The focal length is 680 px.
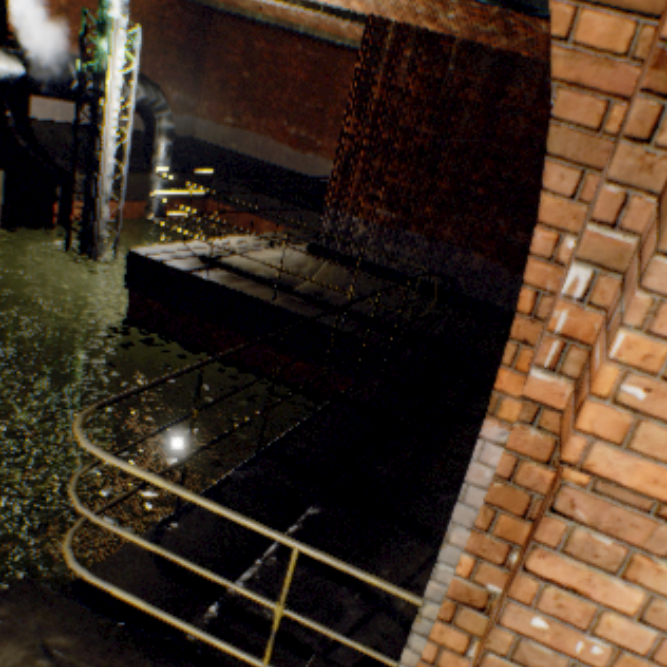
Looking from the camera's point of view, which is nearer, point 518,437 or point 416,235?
point 518,437

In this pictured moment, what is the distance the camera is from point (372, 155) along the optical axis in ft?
41.0

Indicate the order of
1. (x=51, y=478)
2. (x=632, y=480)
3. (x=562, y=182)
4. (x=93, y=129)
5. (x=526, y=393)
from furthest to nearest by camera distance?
(x=93, y=129), (x=51, y=478), (x=562, y=182), (x=526, y=393), (x=632, y=480)

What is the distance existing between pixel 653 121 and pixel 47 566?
1213 centimetres

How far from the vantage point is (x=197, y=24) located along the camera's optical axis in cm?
2350

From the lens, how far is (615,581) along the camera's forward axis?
1.57 metres

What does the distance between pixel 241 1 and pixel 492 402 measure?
693 inches

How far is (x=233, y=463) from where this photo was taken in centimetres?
1215

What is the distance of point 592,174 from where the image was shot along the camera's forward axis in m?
1.99

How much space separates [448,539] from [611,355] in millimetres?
1289

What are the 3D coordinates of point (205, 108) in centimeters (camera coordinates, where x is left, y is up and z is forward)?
(422, 730, 2479)

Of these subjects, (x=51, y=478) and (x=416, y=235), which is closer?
(x=416, y=235)

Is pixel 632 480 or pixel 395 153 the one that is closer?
pixel 632 480

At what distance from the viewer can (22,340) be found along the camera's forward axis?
1710 cm

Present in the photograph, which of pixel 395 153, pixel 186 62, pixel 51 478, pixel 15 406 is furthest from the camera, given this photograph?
pixel 186 62

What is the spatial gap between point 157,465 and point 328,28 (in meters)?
11.0

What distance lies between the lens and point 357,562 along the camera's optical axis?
4.77 metres

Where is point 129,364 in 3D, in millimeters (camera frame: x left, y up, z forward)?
(3673, -658, 12599)

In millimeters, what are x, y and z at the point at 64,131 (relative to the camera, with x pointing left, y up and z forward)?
(7058, 5099, 19542)

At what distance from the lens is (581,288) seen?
170 cm

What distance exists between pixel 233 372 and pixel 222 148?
1474 cm

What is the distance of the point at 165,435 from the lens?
496 inches

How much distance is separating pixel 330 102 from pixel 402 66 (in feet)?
37.5
